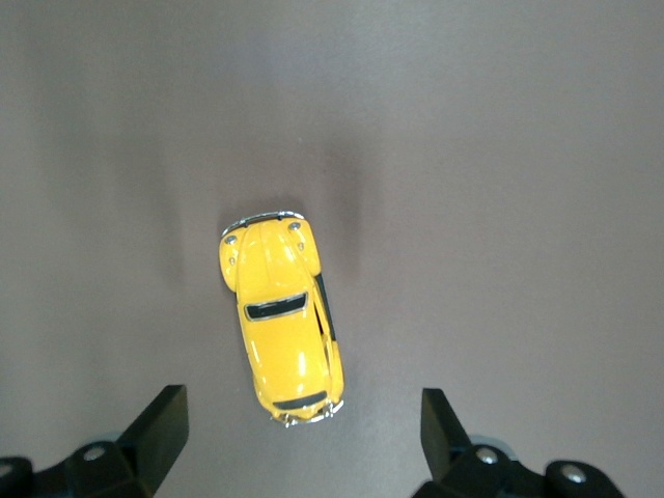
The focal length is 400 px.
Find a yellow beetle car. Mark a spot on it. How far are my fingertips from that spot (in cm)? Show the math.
Where the fingertips would meet: pixel (308, 396), depth ≈ 16.4 cm
Yellow beetle car: pixel (268, 253), depth ≈ 18.3 cm
Forward = object depth − fingertip depth = 18.3 − 16.4 = 1.9 cm
Right of the fingertips ≈ -1.9 cm
Down from the fingertips ≈ -5.8 cm
Distance = √(forward² + right² + down²) = √(1.9² + (-1.9)² + (-5.8)²) = 6.4 cm
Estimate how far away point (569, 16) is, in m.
0.198
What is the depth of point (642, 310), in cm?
22.9
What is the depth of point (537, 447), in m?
0.239
